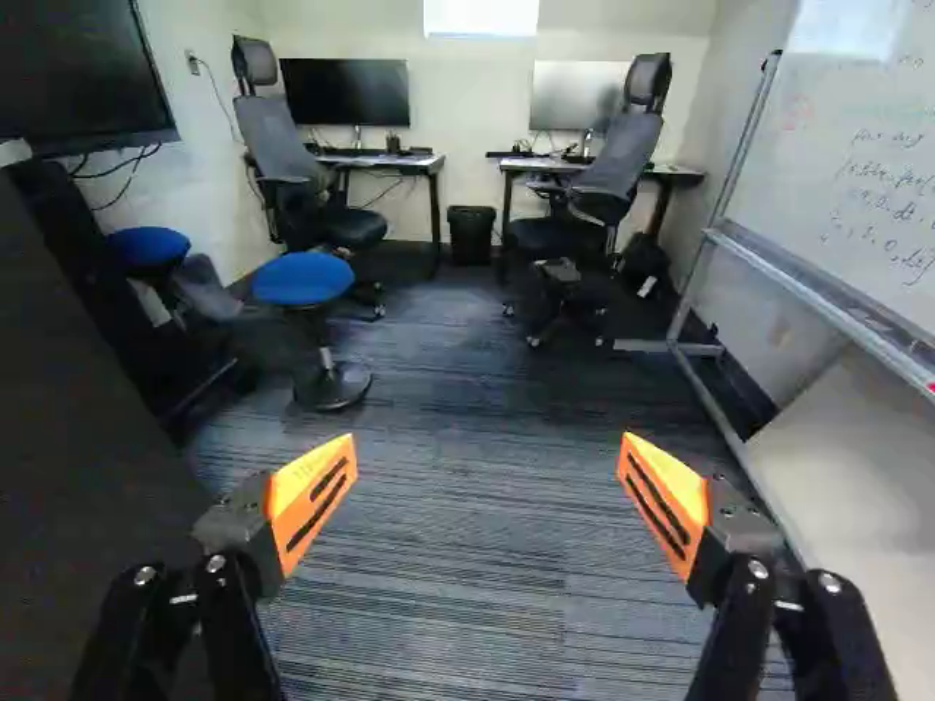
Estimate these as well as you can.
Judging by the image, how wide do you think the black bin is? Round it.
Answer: I'd estimate 12 in.
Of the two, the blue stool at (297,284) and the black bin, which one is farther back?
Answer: It's the black bin.
